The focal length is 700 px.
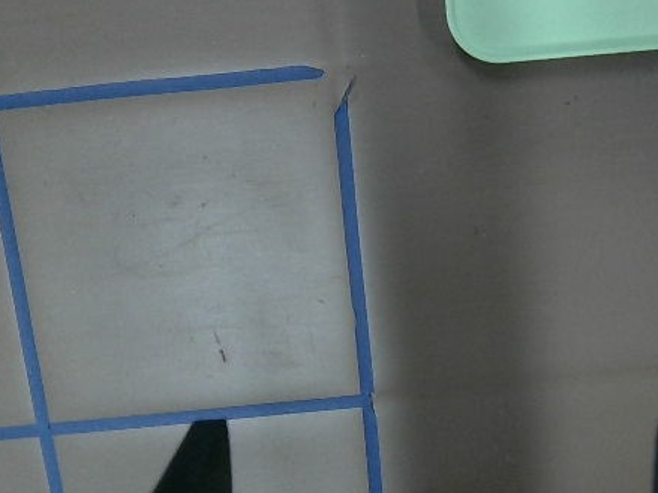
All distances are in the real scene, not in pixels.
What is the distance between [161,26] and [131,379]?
254 millimetres

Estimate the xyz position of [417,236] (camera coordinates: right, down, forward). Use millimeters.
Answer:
(63, -7, 494)

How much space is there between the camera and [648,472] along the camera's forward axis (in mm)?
523

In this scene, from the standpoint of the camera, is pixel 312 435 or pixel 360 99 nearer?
pixel 360 99

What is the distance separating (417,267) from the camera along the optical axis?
499 millimetres

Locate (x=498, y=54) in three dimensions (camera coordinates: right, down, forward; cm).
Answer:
(11.4, -12.9, 45.9)

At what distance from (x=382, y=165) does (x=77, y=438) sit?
30.6 centimetres

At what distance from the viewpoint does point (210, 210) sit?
49.8 cm

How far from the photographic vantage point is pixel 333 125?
1.575 ft

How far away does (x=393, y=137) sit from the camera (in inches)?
18.88

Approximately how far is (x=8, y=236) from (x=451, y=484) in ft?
1.22

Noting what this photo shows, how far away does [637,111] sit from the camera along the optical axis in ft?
1.52

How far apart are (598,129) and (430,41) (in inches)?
5.17

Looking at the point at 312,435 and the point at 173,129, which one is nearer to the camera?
the point at 173,129

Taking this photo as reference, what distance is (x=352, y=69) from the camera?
0.47 metres

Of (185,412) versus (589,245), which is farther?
(185,412)

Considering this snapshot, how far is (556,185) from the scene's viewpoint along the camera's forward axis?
48.0 centimetres

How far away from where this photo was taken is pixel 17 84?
1.598 feet

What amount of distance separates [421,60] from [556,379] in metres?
0.25

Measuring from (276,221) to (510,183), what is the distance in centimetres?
16.6

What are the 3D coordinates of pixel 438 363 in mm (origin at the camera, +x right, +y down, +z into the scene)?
(80, 86, 514)
